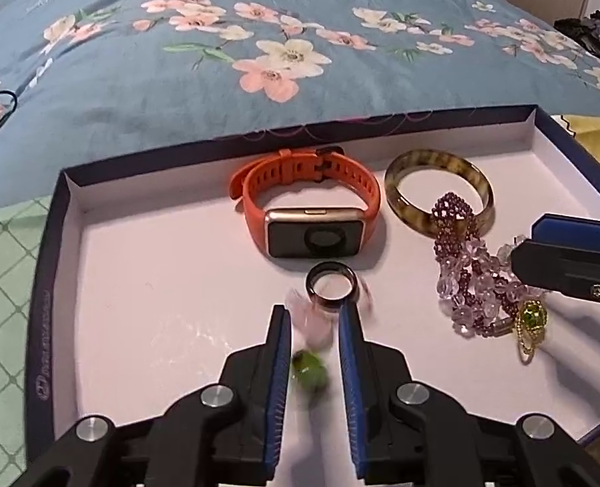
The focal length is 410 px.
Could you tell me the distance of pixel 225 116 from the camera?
0.382 metres

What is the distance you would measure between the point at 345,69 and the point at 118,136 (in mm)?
272

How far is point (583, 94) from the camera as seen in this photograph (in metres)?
0.508

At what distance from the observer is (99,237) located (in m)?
0.192

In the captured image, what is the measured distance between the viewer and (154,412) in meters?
0.139

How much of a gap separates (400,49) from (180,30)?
1.039 ft

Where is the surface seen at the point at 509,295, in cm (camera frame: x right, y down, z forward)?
(9.5, 2.5, 16.9)

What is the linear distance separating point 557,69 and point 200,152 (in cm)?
67.4

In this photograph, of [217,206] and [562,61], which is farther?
[562,61]

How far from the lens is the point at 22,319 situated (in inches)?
6.29

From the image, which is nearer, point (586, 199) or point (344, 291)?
point (344, 291)

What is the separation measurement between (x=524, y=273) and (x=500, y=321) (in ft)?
0.102

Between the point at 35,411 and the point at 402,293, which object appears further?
the point at 402,293

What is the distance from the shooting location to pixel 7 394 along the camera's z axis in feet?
0.443

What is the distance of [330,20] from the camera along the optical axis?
0.658 metres

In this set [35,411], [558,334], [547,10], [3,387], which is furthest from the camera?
[547,10]

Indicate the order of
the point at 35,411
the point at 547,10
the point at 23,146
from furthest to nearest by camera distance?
the point at 547,10
the point at 23,146
the point at 35,411

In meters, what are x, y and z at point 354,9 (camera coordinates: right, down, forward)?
(0.105, -0.459, 0.711)

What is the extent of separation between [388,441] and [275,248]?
0.119 metres

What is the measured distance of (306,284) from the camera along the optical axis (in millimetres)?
176

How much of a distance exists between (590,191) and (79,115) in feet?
1.449

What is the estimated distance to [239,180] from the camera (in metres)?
0.201

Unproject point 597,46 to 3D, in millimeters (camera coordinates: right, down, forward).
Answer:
(1157, -742, 1144)
